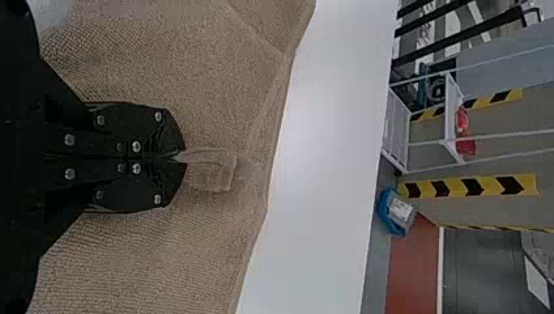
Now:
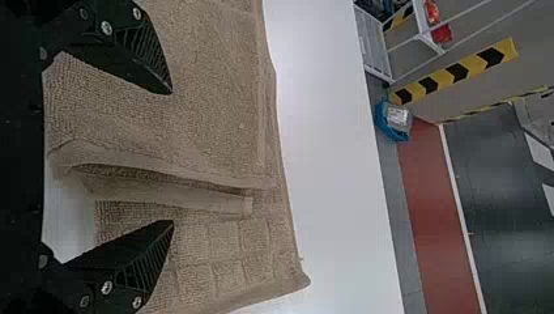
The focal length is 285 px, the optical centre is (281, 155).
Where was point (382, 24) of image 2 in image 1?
[411, 113]
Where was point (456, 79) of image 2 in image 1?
[469, 193]
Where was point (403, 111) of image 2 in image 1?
[407, 206]
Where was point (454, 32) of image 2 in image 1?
[478, 149]
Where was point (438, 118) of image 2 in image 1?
[441, 221]
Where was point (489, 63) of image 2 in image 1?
[506, 190]
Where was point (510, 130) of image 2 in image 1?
[510, 249]
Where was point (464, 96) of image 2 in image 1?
[473, 210]
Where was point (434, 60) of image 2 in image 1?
[451, 167]
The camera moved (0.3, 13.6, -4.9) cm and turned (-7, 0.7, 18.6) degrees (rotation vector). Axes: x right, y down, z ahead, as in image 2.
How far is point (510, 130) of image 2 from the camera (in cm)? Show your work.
In image 1: (510, 249)
Lens distortion: small
Corrected for the turn = (510, 249) rotated by (7, -0.7, -18.6) degrees = (513, 137)
Parallax in y = 137 − 130 = 7 px, too small to triangulate
Depth by eye ≈ 443.0 cm
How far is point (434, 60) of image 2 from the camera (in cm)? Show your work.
In image 1: (451, 167)
Lens distortion: small
Corrected for the turn = (451, 167) rotated by (7, -0.7, -18.6) degrees = (438, 78)
Parallax in y = 78 − 60 = 18 px
Pixels from centre = 78 − 155 = -77 px
Depth = (focal length × move down − pixels from centre × move ahead) / parallax = (285 × 13.6 − (-77) × (-4.9)) / 18 = (3876 − 377.3) / 18 = 3498.7 / 18 = 194.4 cm
